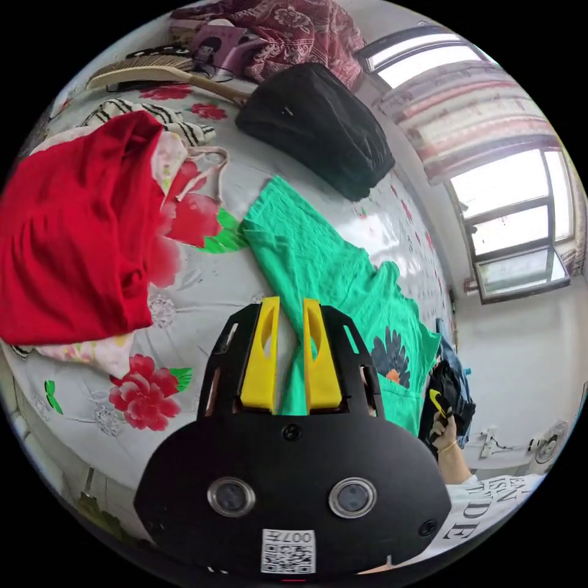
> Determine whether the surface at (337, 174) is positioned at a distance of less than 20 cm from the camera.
no
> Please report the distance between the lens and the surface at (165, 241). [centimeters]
12.9
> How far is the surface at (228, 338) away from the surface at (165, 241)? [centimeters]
12.2
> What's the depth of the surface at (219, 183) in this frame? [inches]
6.4
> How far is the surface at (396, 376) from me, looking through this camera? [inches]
13.4
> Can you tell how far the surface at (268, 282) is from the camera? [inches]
7.5
